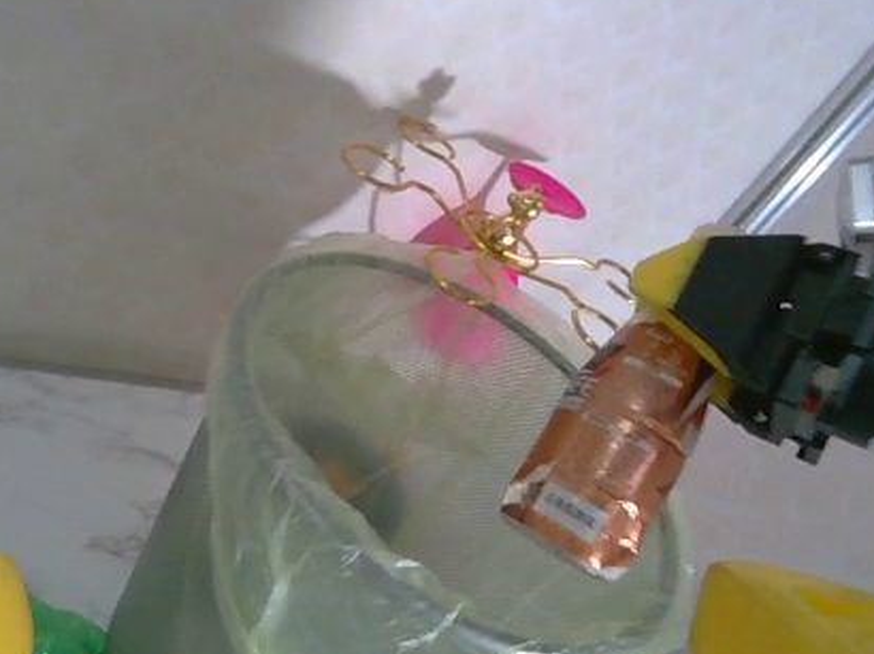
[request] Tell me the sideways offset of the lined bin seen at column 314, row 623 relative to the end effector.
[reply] 0.019 metres to the left
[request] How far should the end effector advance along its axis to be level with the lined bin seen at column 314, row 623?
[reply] 0.164 metres
